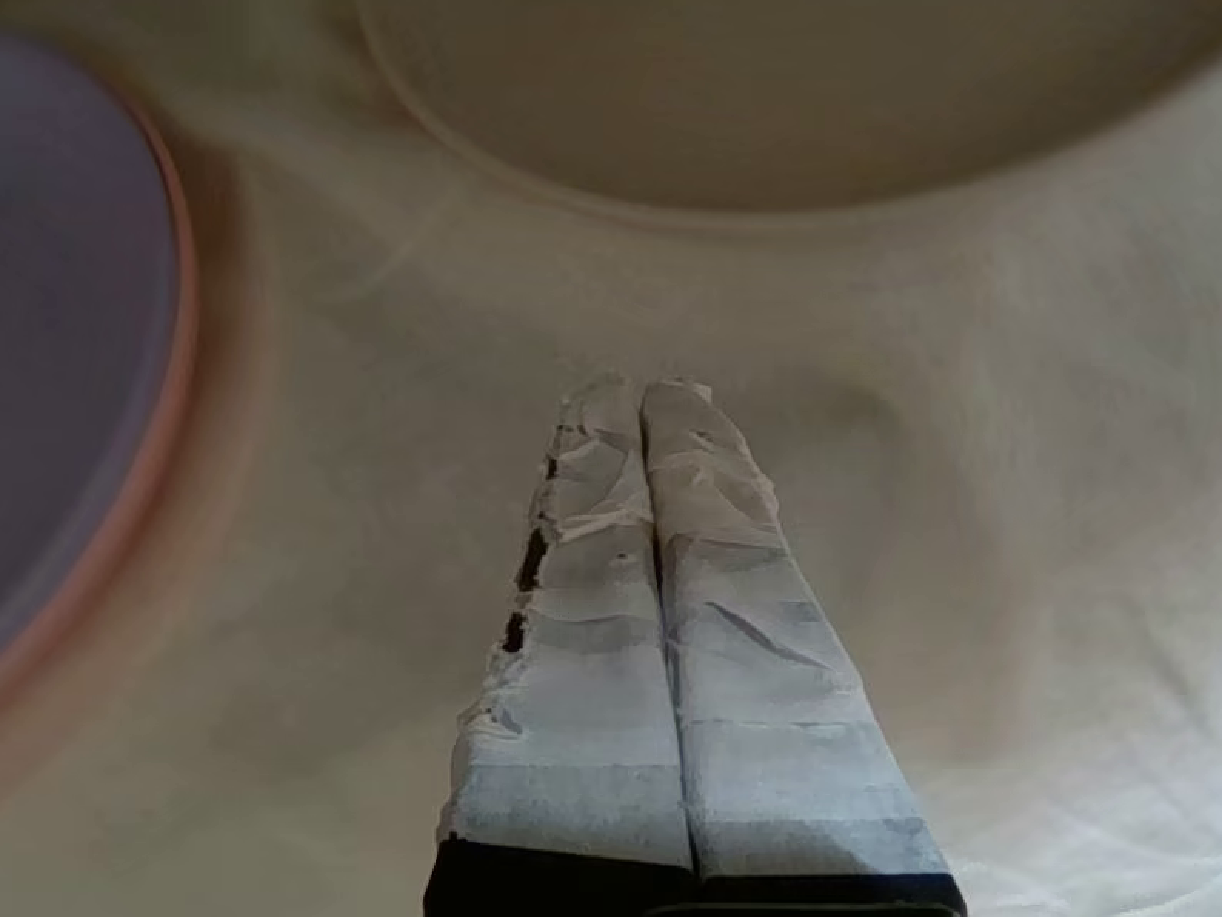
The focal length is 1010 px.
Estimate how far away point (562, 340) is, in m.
0.225
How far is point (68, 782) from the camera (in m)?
0.207
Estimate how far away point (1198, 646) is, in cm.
23.7
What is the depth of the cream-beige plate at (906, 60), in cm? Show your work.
Physical size: about 18.1 cm
Endpoints: (379, 60), (1211, 60)
Size in pixels = 1211 - 379 = 832 px
Distance from the camera = focal length * physical size / size in pixels = 1010 * 18.1 / 832 = 22.0 cm
